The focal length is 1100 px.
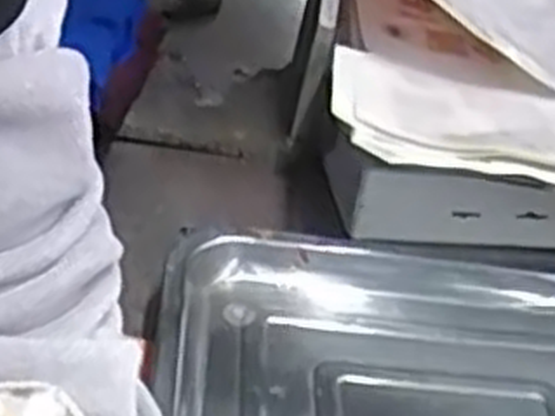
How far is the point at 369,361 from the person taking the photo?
1.667ft

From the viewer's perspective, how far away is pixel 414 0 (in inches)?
29.24

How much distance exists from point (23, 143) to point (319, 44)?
421mm

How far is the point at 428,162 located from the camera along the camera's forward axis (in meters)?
0.541

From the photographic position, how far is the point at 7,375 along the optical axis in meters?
0.199

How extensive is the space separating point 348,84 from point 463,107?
8.5cm

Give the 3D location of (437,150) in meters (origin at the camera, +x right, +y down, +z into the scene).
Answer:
(0.078, -0.028, 0.538)

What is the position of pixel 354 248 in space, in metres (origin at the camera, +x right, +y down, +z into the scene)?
(0.039, 0.020, 0.555)

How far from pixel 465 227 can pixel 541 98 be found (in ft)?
0.312

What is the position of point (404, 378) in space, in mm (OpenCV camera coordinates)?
(58, 78, 507)

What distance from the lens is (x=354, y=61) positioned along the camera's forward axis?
599 mm

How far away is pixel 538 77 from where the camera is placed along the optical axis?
65.2 centimetres

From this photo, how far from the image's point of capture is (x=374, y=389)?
497mm

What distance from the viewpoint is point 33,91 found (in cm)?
20.4

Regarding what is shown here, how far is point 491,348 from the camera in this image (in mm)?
530

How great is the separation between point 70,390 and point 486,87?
18.67 inches
